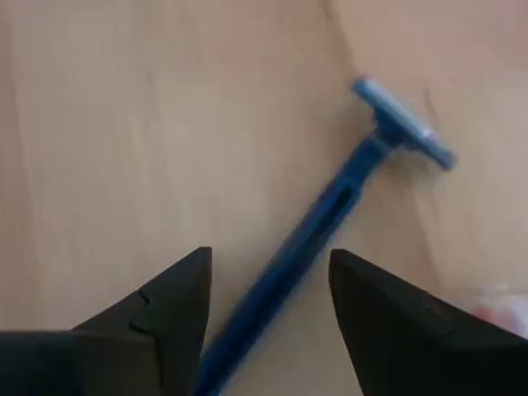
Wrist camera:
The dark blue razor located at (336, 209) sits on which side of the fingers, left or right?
right
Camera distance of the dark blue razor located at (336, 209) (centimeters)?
Estimated at 12.6 cm.
